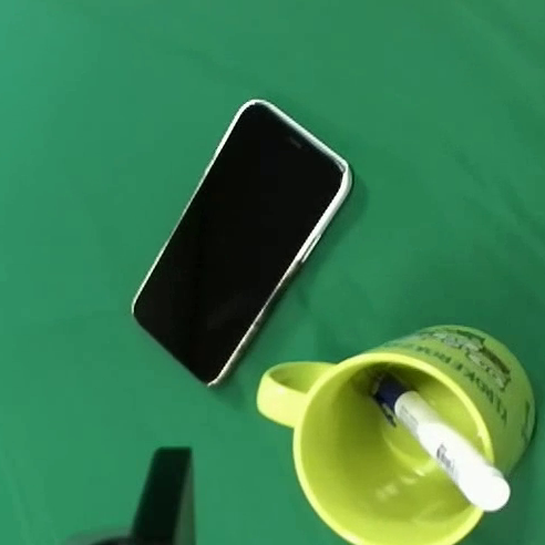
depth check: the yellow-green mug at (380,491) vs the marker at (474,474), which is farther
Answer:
The yellow-green mug
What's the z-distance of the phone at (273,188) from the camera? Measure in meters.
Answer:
0.428 meters
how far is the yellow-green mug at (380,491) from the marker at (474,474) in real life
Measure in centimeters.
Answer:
8.3 centimeters
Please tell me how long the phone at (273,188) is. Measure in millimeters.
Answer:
148 millimeters
